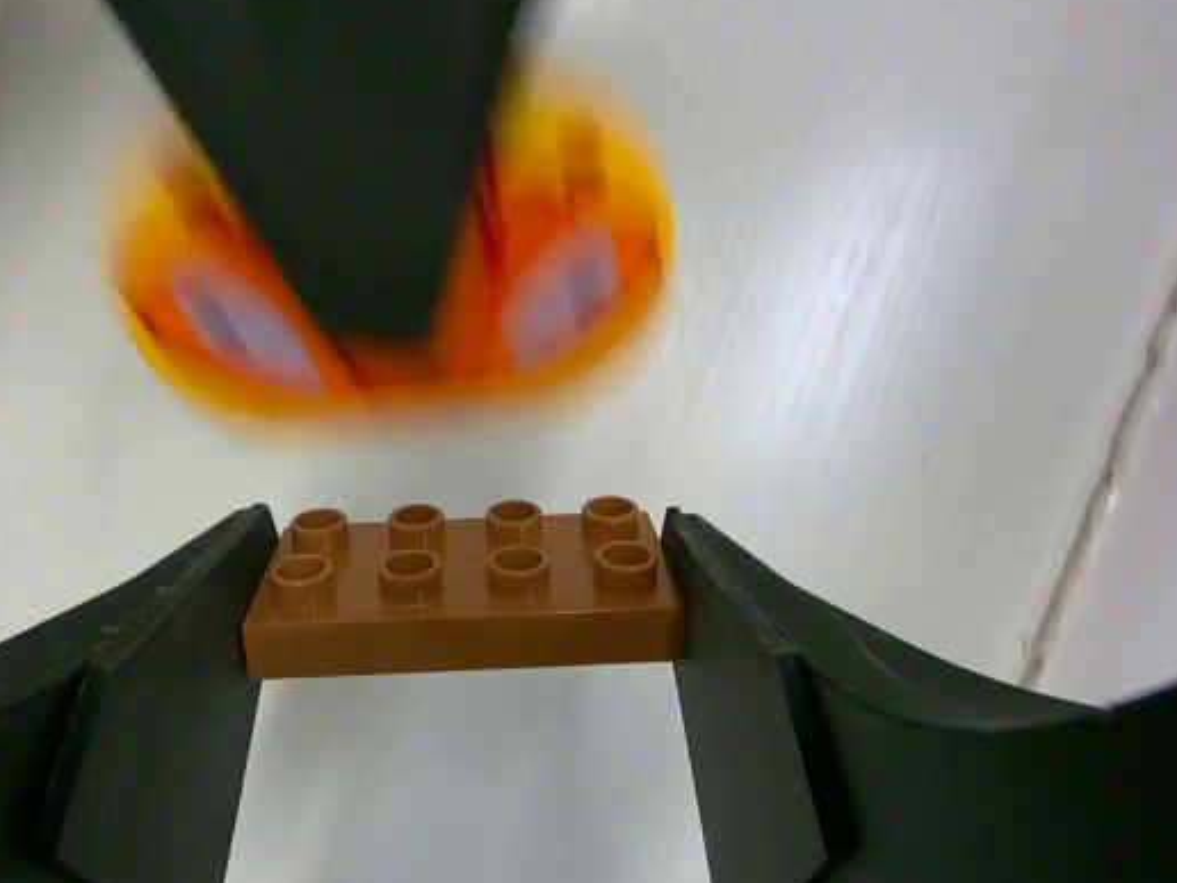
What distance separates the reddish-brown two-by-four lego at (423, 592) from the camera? 12.9 centimetres
